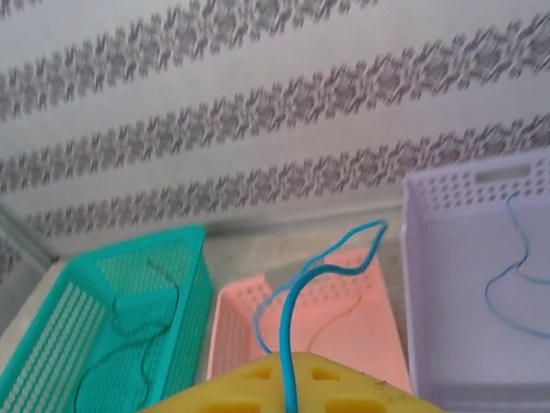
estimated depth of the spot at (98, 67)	63.7 centimeters
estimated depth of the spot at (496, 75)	52.2 centimeters
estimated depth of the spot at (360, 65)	55.1 centimeters
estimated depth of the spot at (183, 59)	60.0 centimeters
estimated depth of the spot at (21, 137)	76.5 centimeters
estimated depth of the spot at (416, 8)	49.2 centimeters
